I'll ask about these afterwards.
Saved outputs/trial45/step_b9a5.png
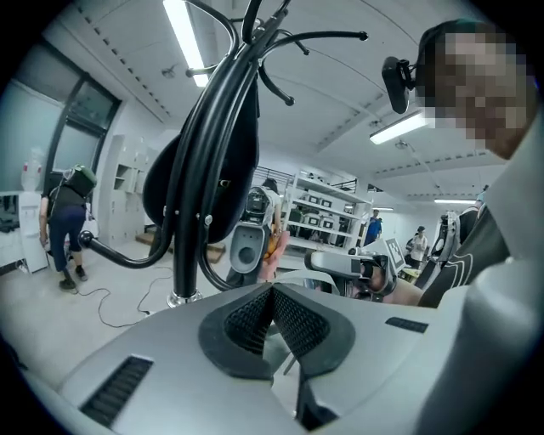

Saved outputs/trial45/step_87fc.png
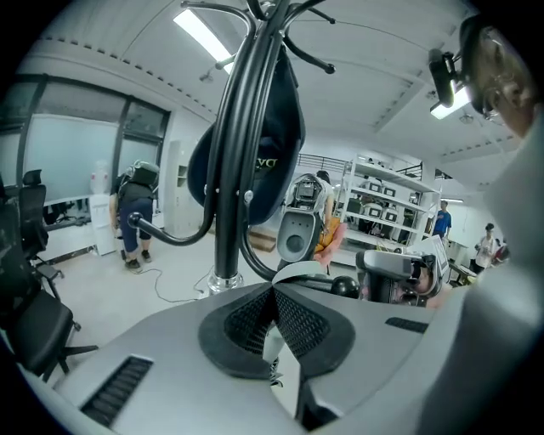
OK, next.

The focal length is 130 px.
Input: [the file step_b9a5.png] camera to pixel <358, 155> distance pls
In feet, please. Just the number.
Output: 8.3
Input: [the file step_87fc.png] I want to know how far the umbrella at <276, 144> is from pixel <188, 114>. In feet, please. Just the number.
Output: 11.2
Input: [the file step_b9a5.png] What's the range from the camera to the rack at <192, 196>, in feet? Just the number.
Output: 0.4
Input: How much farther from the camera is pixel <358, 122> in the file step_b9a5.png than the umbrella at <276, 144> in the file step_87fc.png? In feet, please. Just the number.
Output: 4.2
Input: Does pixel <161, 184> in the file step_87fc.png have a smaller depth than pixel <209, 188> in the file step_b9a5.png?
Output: no
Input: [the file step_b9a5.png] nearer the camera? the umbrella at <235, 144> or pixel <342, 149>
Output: umbrella at <235, 144>
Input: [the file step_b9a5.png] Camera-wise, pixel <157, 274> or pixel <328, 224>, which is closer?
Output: pixel <157, 274>
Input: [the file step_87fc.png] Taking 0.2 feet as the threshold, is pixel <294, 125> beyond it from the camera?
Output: yes
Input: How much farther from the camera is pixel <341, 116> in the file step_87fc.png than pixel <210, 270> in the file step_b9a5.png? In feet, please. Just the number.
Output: 5.9
